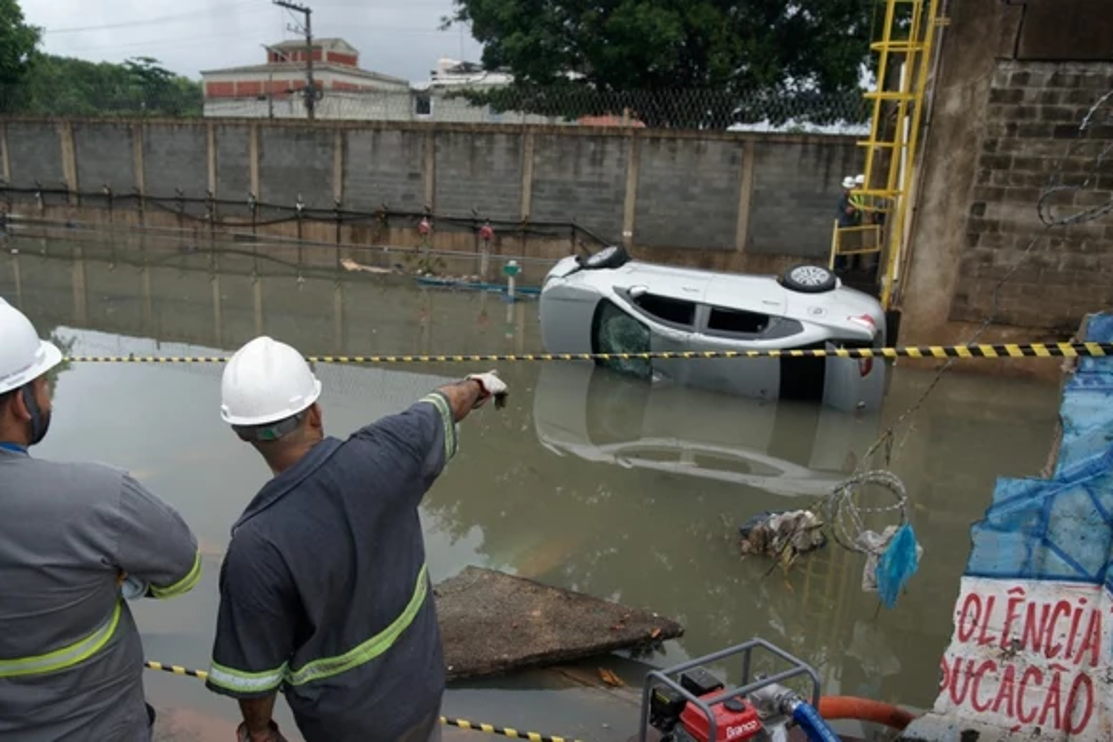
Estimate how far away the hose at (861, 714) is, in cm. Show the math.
Edge pixels: (817, 704), (914, 718)
Real size ~ 39.0 cm
Size in pixels = sqrt((914 - 817)**2 + (718 - 704)**2) = 98 px
Focal length ~ 830 px
Distance from the camera = focal length * real size / size in pixels = 830 * 39.0 / 98 = 330.3 cm
